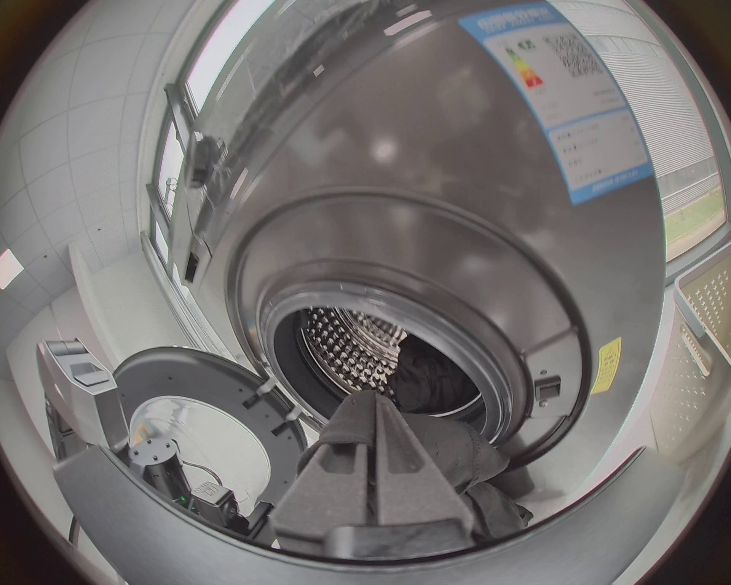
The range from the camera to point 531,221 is 7.5 centimetres.
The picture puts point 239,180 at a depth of 13.4 centimetres.
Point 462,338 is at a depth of 12.8 centimetres.
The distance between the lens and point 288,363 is 29.3 centimetres.
